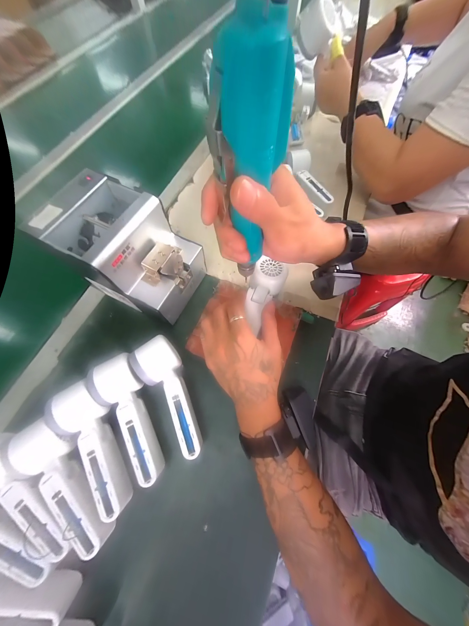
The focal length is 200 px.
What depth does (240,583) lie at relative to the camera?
10.29 inches

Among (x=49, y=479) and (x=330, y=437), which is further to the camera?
(x=330, y=437)

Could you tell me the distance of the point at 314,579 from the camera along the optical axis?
190 mm

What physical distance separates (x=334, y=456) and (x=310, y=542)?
7.69 inches

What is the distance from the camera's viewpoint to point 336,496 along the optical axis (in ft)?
1.167

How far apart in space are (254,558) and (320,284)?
0.388 metres

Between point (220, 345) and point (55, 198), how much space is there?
27.9 cm

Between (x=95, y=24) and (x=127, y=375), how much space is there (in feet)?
5.932

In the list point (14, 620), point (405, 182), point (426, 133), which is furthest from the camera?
point (405, 182)

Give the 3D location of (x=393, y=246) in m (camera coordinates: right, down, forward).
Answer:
(0.204, -0.085, 0.256)

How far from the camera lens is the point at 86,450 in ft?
0.805

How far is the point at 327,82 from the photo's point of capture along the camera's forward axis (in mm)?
415

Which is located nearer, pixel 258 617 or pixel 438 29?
pixel 258 617

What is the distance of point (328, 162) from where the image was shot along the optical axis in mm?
541

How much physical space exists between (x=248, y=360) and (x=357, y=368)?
0.333 meters

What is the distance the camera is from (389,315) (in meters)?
1.116

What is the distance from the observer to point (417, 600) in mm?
401

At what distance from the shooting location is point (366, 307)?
2.896ft

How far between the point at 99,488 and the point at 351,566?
282 millimetres

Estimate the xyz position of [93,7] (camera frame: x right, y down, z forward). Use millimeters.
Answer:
(-678, -1468, 957)

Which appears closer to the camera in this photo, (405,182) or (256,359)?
(256,359)

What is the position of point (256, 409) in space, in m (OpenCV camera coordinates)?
(0.026, 0.114, 0.236)

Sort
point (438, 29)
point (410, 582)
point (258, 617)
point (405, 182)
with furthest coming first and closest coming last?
point (438, 29) → point (410, 582) → point (405, 182) → point (258, 617)
